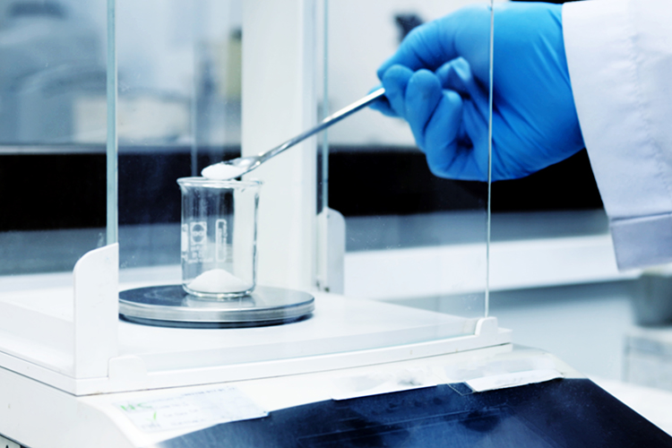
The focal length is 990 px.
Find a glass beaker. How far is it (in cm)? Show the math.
Position in the image: (219, 236)
Edges: (219, 180), (219, 297)
Size in pixels = 297 - 180 = 117 px
Actual size: about 5.7 cm
Distance = focal length * actual size / size in pixels = 990 * 5.7 / 117 = 48.2 cm
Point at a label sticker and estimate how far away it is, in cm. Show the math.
Position in the image: (191, 409)
Edges: (117, 408), (262, 409)
Size in pixels = sqrt((262 - 117)^2 + (409 - 408)^2) = 145 px
Actual size: about 5.4 cm
Distance = focal length * actual size / size in pixels = 990 * 5.4 / 145 = 36.9 cm
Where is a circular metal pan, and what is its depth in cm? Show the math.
Position in the image: (212, 310)
Edges: (119, 306), (313, 308)
Size in pixels = sqrt((313 - 119)^2 + (308 - 306)^2) = 194 px
Actual size: about 8.7 cm
Distance = focal length * actual size / size in pixels = 990 * 8.7 / 194 = 44.4 cm
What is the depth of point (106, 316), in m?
0.382
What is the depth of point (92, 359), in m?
0.377
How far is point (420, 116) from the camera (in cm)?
55.8
